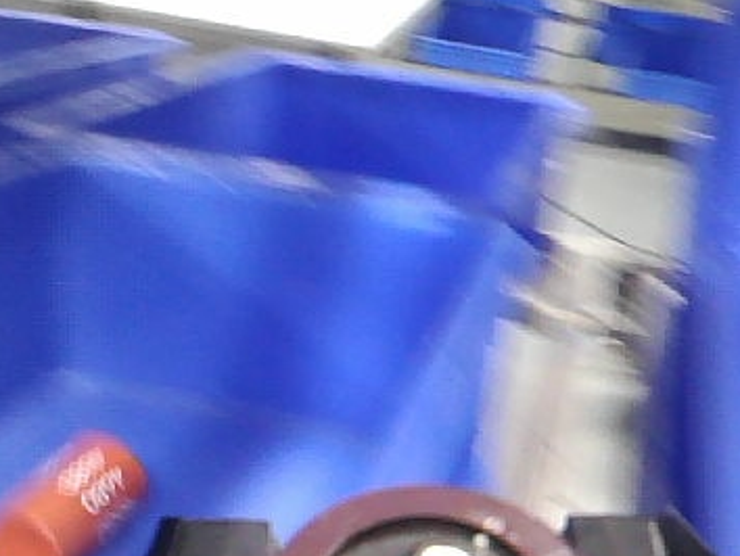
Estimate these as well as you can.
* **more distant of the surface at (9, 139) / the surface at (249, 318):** The surface at (9, 139)
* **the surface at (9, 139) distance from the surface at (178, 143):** 14.8 centimeters
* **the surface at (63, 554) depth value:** 48.0 centimeters
